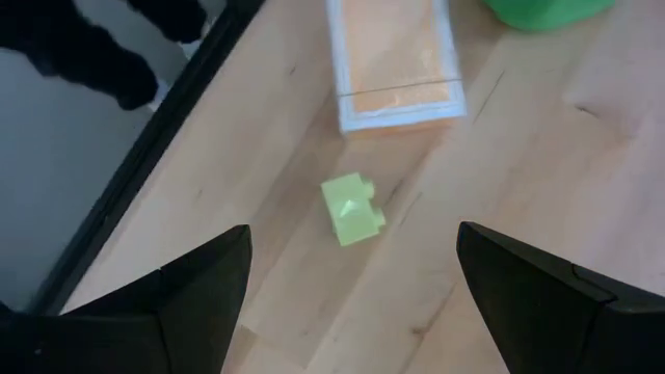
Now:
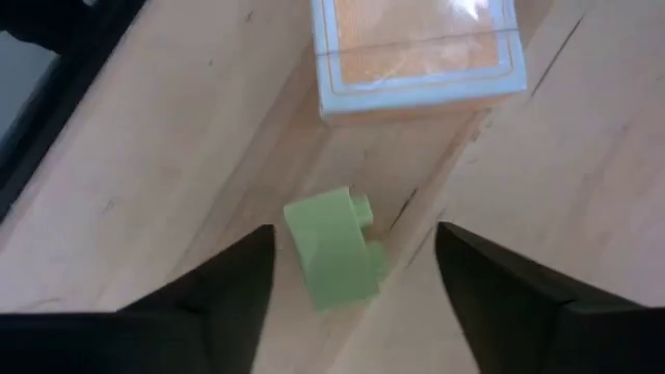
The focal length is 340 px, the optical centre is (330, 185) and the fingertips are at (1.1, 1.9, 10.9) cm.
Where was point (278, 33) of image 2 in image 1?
[311, 82]
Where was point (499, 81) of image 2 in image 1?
[450, 110]
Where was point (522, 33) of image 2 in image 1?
[463, 82]
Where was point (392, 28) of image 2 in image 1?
[384, 79]
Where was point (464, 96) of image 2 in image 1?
[429, 119]
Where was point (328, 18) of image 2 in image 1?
[345, 73]
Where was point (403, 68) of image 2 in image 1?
[392, 102]
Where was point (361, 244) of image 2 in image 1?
[368, 208]
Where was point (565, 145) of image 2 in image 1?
[495, 152]
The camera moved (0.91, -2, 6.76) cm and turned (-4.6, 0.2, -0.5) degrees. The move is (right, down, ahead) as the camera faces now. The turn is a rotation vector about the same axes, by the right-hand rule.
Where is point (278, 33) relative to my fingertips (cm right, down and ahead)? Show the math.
Match in image 1: (311, 82)
Lens distortion: small
Without the rotation = (311, 82) rotated by (4.6, -0.2, 0.5) degrees = (310, 51)
Shift in x = 310 - 278 = 32 px
Pixels from centre = 310 - 330 = -20 px
Depth = (focal length * move right - pixels from centre * move ahead) / shift = (340 * 0.91 - (-20) * 6.76) / 32 = (309.4 - (-135.2)) / 32 = 444.6 / 32 = 13.9 cm
Right of the camera = (x - centre x) * depth / focal length = (278 - 330) * 13.9 / 340 = -2.1 cm
Down from the camera = (y - centre y) * depth / focal length = (33 - 185) * 13.9 / 340 = -6.2 cm
From the fingertips = (right, down, depth) - fingertips = (-2.1, -6.2, 13.9) - (1.1, 1.9, 10.9) = (-3.2, -8.1, 3.0) cm
Between the fingers? no
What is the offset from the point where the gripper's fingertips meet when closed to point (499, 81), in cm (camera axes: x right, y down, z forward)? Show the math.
Match in image 1: (450, 110)
Lens distortion: small
Without the rotation = (450, 110) rotated by (4.6, -0.2, 0.5) degrees = (452, 82)
Shift in x = 452 - 499 = -47 px
Pixels from centre = 452 - 330 = 122 px
Depth = (focal length * move right - pixels from centre * move ahead) / shift = (340 * 0.91 - 122 * 6.76) / (-47) = (309.4 - 824.72) / (-47) = -515.32 / (-47) = 11.0 cm
Right of the camera = (x - centre x) * depth / focal length = (499 - 330) * 11.0 / 340 = 5.5 cm
Down from the camera = (y - centre y) * depth / focal length = (81 - 185) * 11.0 / 340 = -3.4 cm
From the fingertips = (right, down, depth) - fingertips = (5.5, -3.4, 11.0) - (1.1, 1.9, 10.9) = (4.4, -5.3, 0.1) cm
Between the fingers? no
